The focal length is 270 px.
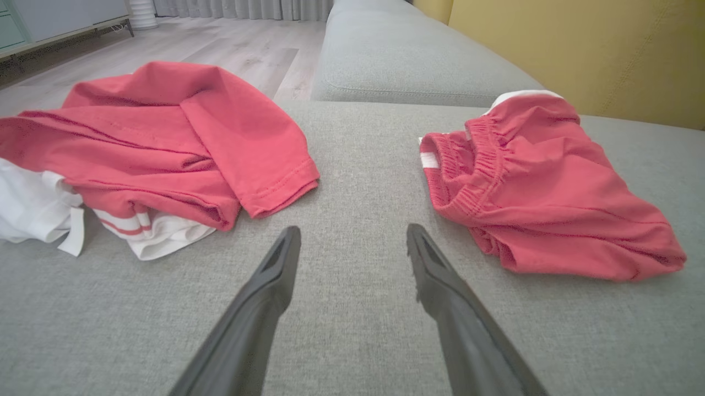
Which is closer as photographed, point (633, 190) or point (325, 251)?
point (325, 251)

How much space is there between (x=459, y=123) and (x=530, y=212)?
0.653 ft

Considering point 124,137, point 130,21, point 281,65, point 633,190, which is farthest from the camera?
point 130,21

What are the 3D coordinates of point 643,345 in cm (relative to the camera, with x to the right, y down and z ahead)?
(17.2, 8.1, 14.8)

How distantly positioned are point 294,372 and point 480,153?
0.609 ft

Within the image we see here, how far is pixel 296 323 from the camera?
0.152 m

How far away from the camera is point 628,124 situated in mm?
394

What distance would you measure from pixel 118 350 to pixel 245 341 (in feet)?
0.438

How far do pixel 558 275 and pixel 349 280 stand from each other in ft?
0.460

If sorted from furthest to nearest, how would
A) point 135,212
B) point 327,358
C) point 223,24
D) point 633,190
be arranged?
point 223,24
point 633,190
point 135,212
point 327,358

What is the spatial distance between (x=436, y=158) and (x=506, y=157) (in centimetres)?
5.9

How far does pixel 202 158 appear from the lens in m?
0.211

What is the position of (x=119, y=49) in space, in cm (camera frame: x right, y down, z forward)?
(-175.0, -120.8, 192.7)

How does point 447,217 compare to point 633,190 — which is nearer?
point 447,217

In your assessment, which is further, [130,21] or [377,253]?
[130,21]

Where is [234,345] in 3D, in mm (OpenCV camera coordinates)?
(-28, 32, 62)

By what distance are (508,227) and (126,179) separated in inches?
10.24

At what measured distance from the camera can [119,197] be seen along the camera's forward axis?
0.529 feet

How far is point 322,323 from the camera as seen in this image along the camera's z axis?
0.152 meters

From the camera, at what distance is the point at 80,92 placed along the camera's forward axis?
206 millimetres

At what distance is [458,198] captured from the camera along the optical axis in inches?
7.05

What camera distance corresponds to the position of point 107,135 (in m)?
0.194

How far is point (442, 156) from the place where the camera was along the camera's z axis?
0.213 metres
